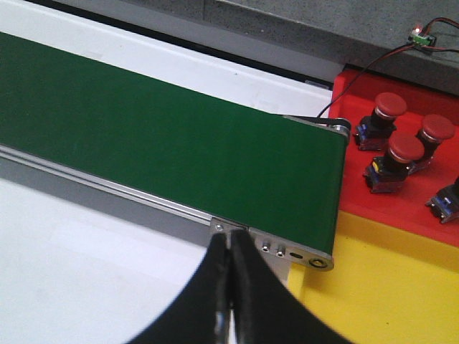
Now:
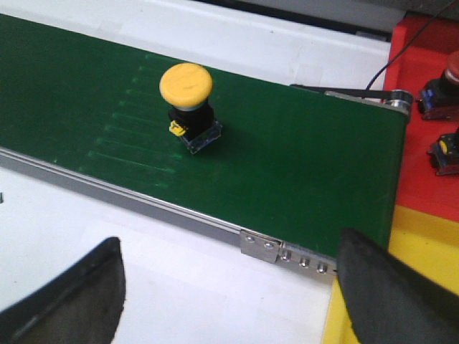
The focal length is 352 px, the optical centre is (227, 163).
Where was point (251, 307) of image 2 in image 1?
hidden
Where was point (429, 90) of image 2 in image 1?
[363, 125]
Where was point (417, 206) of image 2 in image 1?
[356, 211]
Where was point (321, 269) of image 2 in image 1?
[280, 252]
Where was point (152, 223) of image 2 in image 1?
[123, 223]
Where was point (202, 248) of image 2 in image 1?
[170, 247]
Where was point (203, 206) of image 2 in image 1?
[178, 197]
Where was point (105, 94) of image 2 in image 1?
[91, 102]
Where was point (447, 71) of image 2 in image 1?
[377, 108]
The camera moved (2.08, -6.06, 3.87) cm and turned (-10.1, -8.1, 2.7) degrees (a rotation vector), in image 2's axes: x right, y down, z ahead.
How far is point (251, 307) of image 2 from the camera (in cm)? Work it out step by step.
Same point in image 1: hidden, so can't triangulate
Estimated depth ≈ 31.7 cm
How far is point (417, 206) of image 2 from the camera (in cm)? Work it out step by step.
Same point in image 1: (356, 211)
Lens distortion: small
With the camera's turn undone = (356, 211) rotated by (10.1, 8.1, -2.7) degrees = (416, 142)
Disparity in y = 142 - 206 = -64 px
Pixels from centre = 142 - 163 = -21 px
Depth = (focal length * move down - pixels from centre * move ahead) / disparity = (352 * (-6.06) - (-21) * 3.87) / (-64) = (-2133.12 - (-81.27)) / (-64) = -2051.85 / (-64) = 32.1 cm
